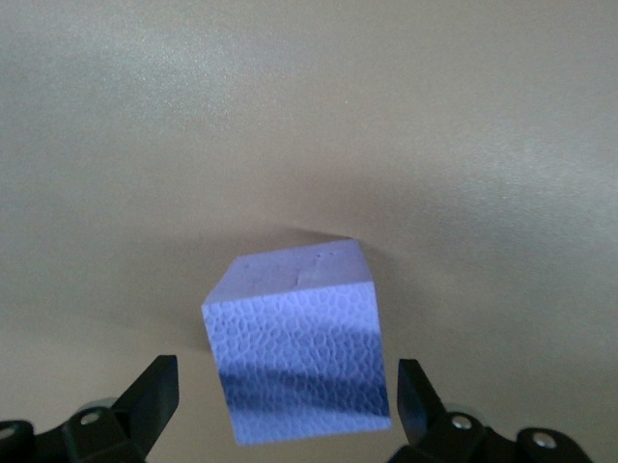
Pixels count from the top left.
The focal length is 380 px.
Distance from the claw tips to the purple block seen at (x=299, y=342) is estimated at 1.6 inches.
